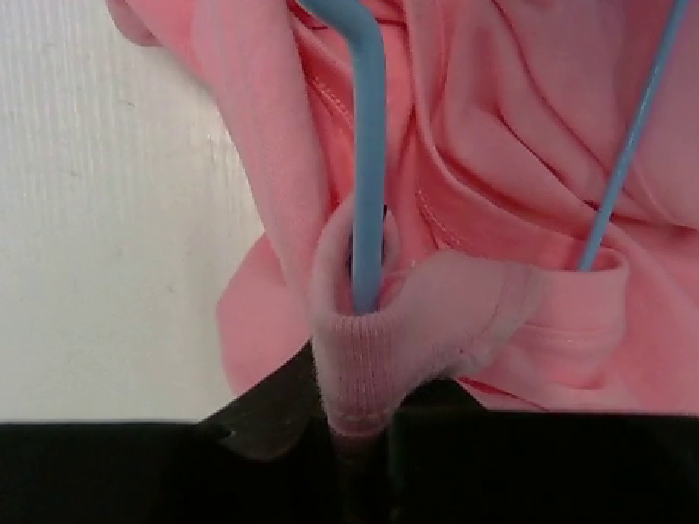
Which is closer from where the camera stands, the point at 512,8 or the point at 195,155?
the point at 512,8

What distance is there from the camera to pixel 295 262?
0.490 feet

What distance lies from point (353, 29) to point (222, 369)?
145mm

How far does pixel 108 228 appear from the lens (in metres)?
0.21

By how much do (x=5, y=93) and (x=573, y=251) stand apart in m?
0.19

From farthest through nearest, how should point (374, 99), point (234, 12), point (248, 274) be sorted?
point (248, 274) > point (234, 12) > point (374, 99)

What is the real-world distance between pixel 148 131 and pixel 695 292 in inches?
7.25

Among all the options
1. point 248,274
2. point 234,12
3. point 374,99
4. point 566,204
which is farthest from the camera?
point 248,274

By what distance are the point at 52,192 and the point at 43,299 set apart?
0.04 metres

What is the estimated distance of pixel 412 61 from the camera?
168mm

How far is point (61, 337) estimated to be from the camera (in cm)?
20.9

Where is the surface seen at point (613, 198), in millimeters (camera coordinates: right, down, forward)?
(76, -19, 167)

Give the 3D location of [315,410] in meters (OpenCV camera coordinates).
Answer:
(-0.005, 0.021, 0.086)

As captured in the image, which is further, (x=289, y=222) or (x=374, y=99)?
(x=289, y=222)

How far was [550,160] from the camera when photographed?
169 millimetres

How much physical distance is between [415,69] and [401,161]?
0.03 m

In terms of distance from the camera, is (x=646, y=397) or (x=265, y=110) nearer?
(x=265, y=110)

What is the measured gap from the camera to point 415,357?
0.09m

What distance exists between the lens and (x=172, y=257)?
8.13 inches

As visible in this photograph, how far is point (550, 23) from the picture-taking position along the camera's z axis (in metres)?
0.17

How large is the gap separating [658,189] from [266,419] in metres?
0.14

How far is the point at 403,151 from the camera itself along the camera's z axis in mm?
176

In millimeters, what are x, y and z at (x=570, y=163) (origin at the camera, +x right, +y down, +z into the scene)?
(64, -29, 169)
